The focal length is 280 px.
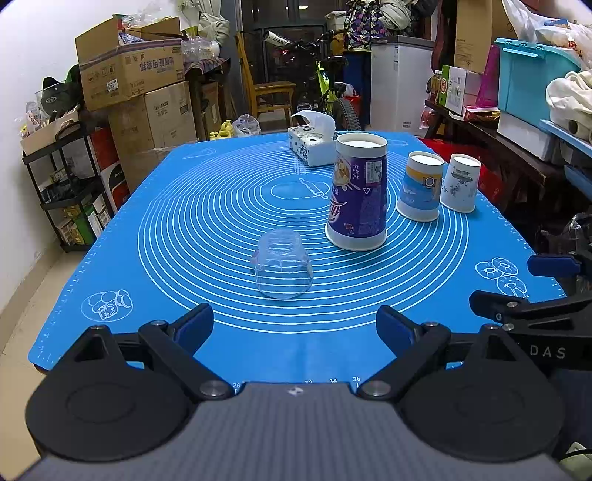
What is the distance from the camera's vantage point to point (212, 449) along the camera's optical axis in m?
0.039

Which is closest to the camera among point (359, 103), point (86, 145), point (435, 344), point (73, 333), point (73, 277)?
point (435, 344)

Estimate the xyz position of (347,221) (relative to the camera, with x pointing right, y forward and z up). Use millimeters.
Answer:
(57, 308, 22)

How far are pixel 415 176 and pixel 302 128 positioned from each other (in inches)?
11.72

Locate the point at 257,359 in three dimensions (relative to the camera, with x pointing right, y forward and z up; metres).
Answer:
(-0.034, 0.217, -0.100)

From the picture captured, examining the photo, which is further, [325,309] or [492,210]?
[492,210]

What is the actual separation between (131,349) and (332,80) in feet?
4.413

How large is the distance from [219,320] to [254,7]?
341.6cm

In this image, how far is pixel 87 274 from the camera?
30.5 centimetres

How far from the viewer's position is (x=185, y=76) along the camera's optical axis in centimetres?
113.6

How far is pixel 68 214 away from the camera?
987 millimetres

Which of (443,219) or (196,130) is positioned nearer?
(443,219)

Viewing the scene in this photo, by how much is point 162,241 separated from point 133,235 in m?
0.064

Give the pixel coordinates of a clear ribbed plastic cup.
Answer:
(282, 268)

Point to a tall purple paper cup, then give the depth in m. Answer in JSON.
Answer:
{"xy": [357, 192], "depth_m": 0.285}

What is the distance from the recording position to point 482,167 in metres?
0.793

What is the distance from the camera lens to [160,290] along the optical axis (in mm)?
284

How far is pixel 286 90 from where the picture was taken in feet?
6.394

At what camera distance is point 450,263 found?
0.963 ft
